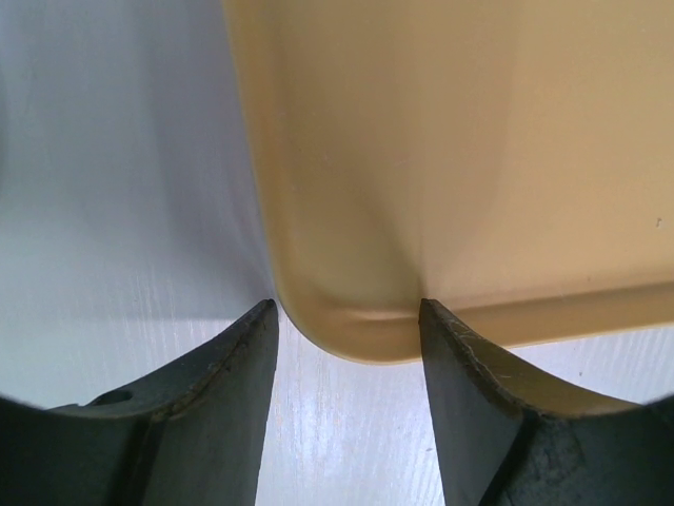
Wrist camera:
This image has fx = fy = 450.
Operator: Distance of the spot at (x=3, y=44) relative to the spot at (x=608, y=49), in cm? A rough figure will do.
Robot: roughly 16 cm
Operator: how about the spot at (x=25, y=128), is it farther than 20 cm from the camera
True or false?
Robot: false
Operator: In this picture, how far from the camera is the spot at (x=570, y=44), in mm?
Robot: Close to 123 mm.
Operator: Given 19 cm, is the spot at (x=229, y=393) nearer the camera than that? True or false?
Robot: true
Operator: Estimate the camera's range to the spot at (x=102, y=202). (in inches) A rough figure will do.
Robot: The camera is 5 in from the spot at (x=102, y=202).
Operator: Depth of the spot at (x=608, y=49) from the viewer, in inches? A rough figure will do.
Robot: It's 5 in away.
